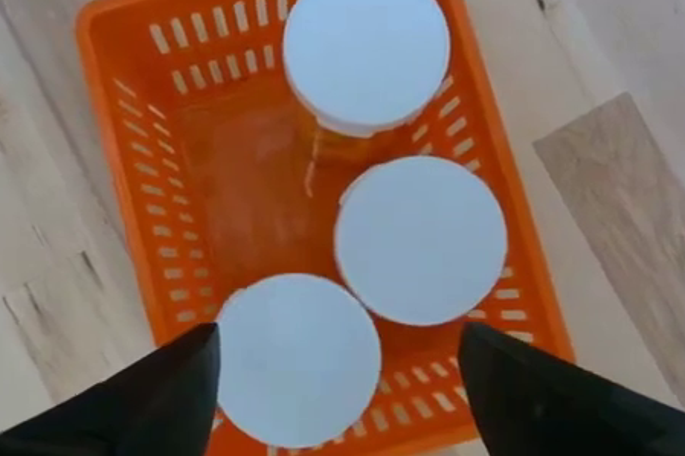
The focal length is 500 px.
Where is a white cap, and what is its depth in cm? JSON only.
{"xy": [420, 221], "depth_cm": 13.0}
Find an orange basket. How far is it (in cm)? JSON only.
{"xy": [229, 226], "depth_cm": 19.8}
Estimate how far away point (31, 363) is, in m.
0.20
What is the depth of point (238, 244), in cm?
19.8
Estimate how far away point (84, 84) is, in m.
0.20
